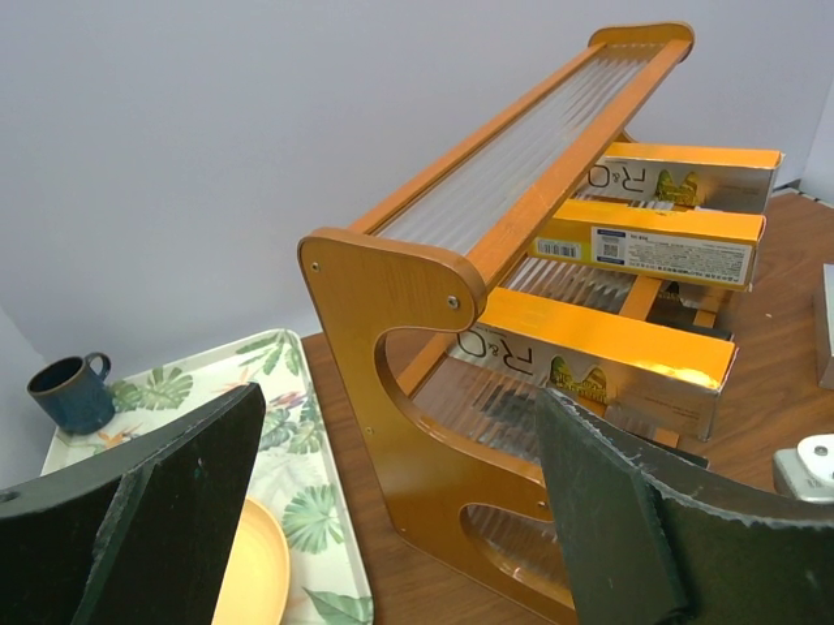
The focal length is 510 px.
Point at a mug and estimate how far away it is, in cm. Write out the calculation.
Location: (68, 389)
Endpoints: (65, 358), (81, 434)
Apparent size = √((81 − 65)² + (434 − 358)²) = 78 px
Actual size ≈ 9.4 cm
Distance from the camera = focal length × actual size ÷ apparent size = 510 × 9.4 ÷ 78 = 61.5 cm
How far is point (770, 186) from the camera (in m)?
0.462
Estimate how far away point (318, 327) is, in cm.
72.8
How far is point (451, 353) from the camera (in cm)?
39.0
